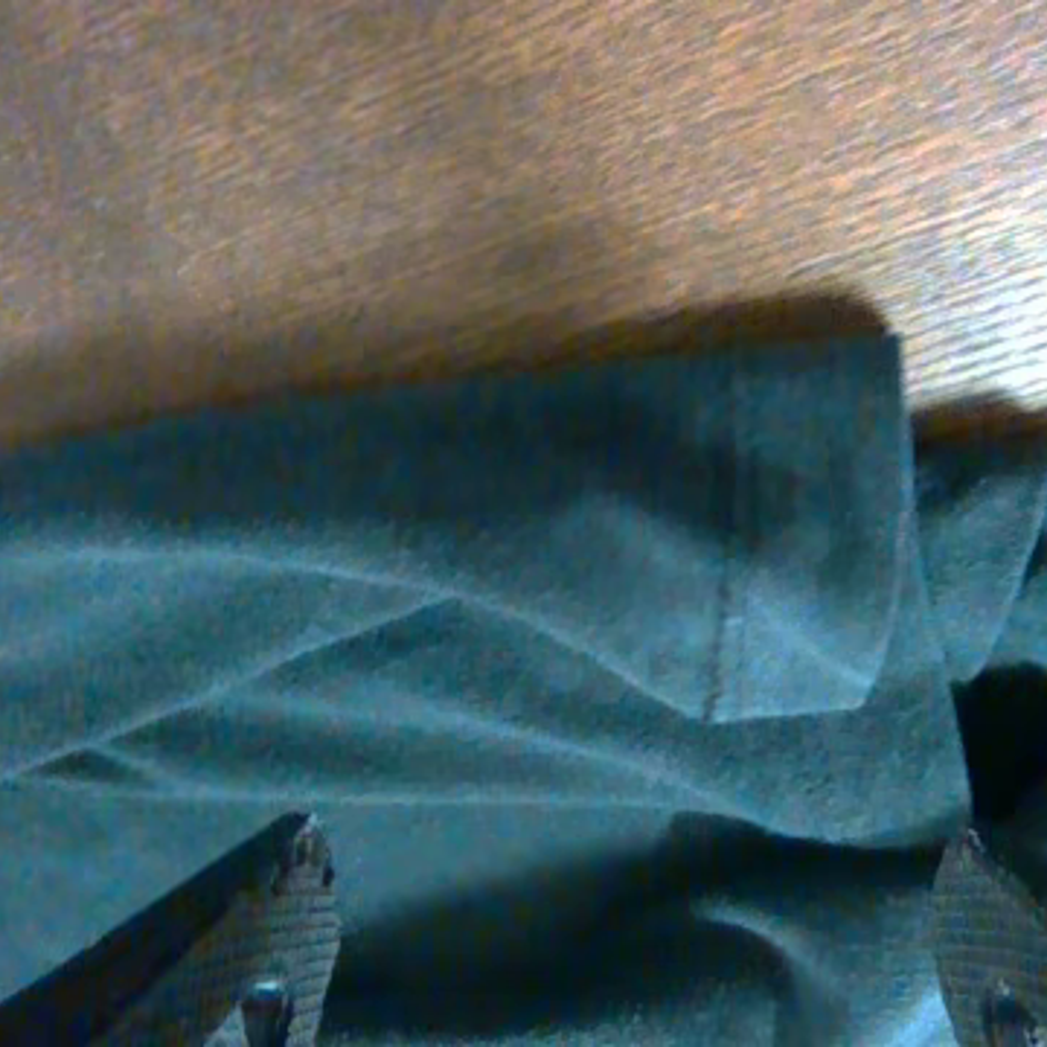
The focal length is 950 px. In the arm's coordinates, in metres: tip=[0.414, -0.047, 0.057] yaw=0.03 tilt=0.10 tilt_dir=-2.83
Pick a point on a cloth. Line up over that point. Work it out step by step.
Cloth: at (647, 650)
Going straight down, the gripper lands at: (664, 646)
Error right in the image ≈ -0.003 m
Error up in the image ≈ -0.001 m
Image right, in the arm's axes = (cos(yaw), sin(yaw)) = (cos(0.03), sin(0.03)) = (1.000, 0.030)
Image up, in the arm's axes = (-sin(yaw), cos(yaw)) = (-0.030, 1.000)
Move = error right × image right + error up × image up = -0.003 × (1.000, 0.030) + (-0.001) × (-0.030, 1.000) = (-0.003, -0.001) m
Target = tip + move = (0.414, -0.047) + (-0.003, -0.001) = (0.411, -0.048) m
Length of the move = √((-0.003)² + (-0.001)²) = 0.003 m
Lined up before the move (within 0.02 m)? 0.003 < 0.02, so yes
